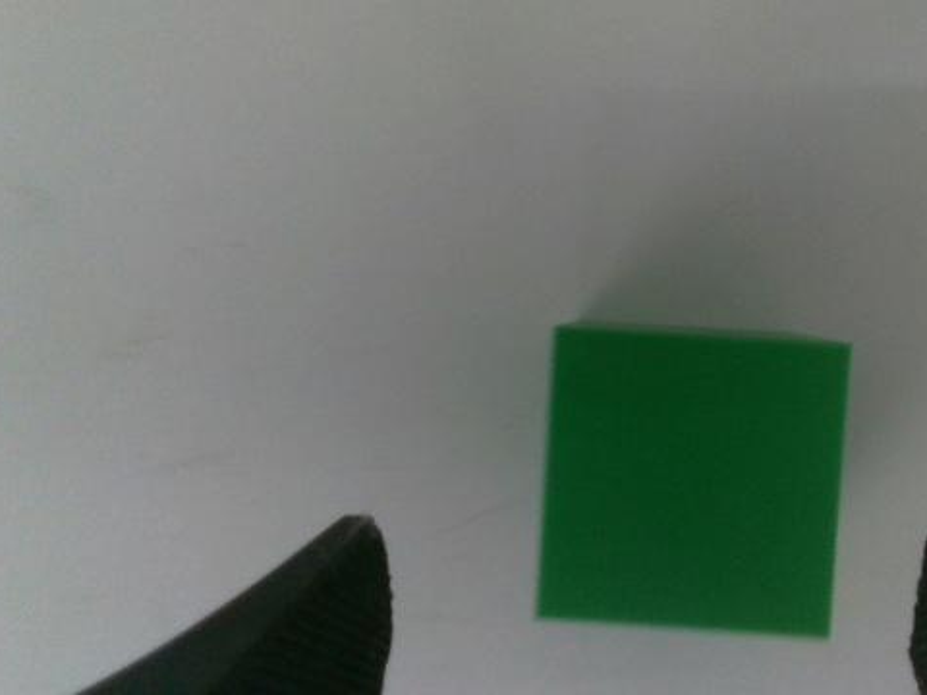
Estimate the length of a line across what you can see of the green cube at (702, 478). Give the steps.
Actual size ≈ 4.7 cm
Edges: (547, 467), (838, 488)
Size in pixels = √((838 - 547)² + (488 - 467)²) = 292 px
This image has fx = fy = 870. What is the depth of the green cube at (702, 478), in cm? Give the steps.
Distance from the camera = focal length · actual size / size in pixels = 870 · 4.7 / 292 = 14.0 cm
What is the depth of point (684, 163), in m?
0.19
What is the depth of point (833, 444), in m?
0.14
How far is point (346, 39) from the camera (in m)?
0.19
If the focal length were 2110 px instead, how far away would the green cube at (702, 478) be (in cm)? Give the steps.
Distance from the camera = focal length · actual size / size in pixels = 2110 · 4.7 / 292 = 34.0 cm
